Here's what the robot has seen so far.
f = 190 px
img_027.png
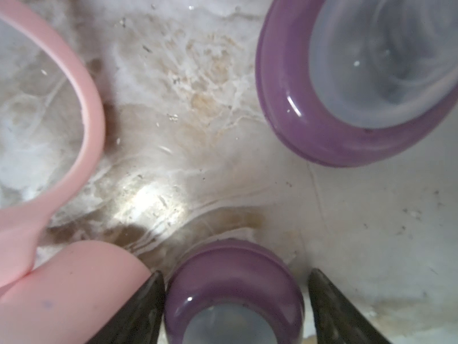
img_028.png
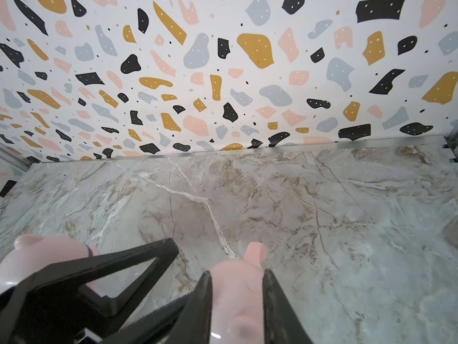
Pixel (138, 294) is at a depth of 5.8 inches.
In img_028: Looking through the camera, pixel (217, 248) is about 13.1 inches away.
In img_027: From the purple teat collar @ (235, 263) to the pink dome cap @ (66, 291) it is 2.6 inches.
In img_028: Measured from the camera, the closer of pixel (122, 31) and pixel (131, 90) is pixel (122, 31).
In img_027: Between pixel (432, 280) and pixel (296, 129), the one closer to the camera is pixel (296, 129).
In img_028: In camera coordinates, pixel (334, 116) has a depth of 14.1 inches.
